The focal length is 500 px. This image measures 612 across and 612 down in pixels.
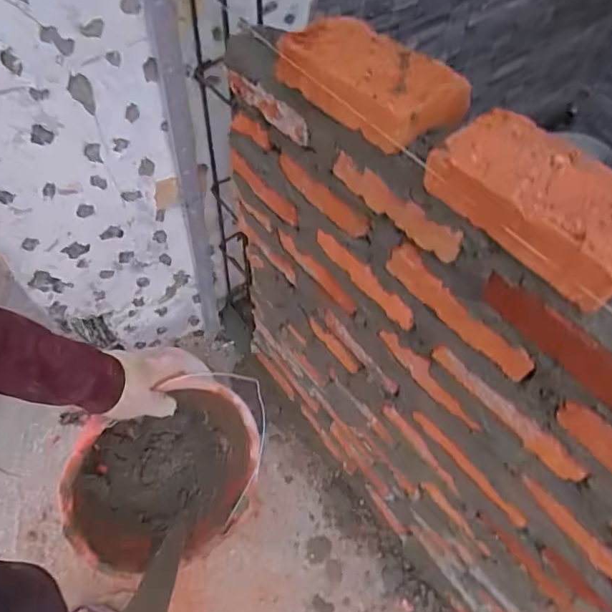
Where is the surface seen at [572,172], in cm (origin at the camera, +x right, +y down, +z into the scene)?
(22.5, -11.3, 45.6)

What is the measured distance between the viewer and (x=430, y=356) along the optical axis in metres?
0.638

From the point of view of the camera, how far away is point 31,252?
0.891 m

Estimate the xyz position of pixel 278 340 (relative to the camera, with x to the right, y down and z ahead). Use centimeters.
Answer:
(-6.3, 7.5, 108.4)

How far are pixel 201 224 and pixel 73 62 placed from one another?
44.8 centimetres

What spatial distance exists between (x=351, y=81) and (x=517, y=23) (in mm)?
1064

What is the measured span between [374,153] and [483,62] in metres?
1.071

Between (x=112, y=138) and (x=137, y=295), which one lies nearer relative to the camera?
(x=112, y=138)

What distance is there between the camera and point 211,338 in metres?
1.396

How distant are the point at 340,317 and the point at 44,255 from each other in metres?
0.579

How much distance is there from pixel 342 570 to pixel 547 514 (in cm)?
62.1

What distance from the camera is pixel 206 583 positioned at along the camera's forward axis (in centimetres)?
104.6

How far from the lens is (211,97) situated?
89.8 centimetres

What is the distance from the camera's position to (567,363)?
47.6cm

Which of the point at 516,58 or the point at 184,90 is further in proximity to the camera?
the point at 516,58

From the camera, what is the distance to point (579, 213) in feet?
1.407

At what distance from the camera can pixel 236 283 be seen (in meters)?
1.337

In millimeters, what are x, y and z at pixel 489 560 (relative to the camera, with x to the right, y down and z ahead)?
(270, 378, 768)

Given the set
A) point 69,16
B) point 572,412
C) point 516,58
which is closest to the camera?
point 572,412

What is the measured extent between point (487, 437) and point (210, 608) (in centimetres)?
74.9

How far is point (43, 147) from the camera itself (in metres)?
0.779

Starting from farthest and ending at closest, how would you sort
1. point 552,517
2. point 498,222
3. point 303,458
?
point 303,458, point 552,517, point 498,222
